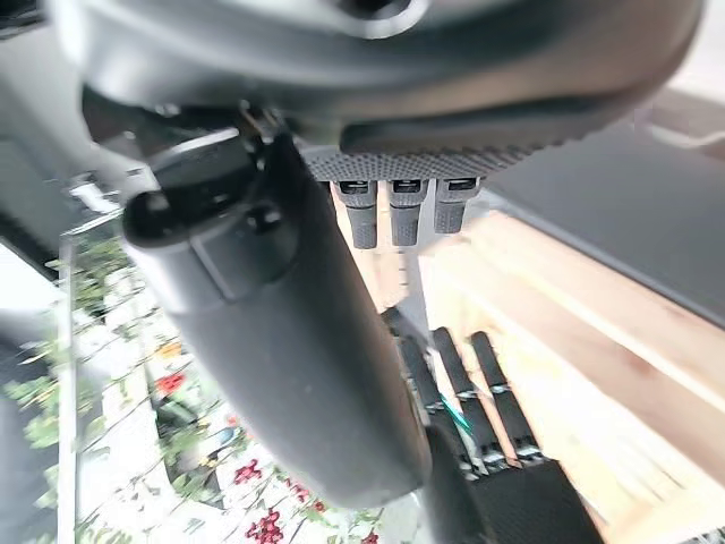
Prompt: Tell me the distance from the viewpoint to point (x=324, y=468). Give it in millimetres. Format: JSON
Response: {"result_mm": 82}

Prompt: depth from camera for point (x=448, y=490)
Give it in millimetres. Format: JSON
Response: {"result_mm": 124}

Prompt: Not the pixel distance, the real one: how far is point (x=324, y=468) from point (x=596, y=527)? Give it in millimetres. Format: JSON
Response: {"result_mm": 181}

Prompt: how far away is point (x=347, y=443) from the camera in this shot
Give it in millimetres. Format: JSON
Response: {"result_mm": 80}

Prompt: Which is nearer to us in this shot, point (x=225, y=323) or point (x=596, y=527)? Format: JSON
Response: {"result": "point (x=225, y=323)"}

Prompt: What distance is point (x=436, y=170) from the camera at? Give it in millimetres. Format: JSON
Response: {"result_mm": 91}

Prompt: If I'm looking through this camera, how far away is point (x=282, y=57)? Give it in millimetres. Format: JSON
Response: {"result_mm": 44}

Prompt: Quick check: how far is point (x=448, y=490) from point (x=225, y=323)? Give it in millimetres. Format: JSON
Response: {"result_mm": 109}

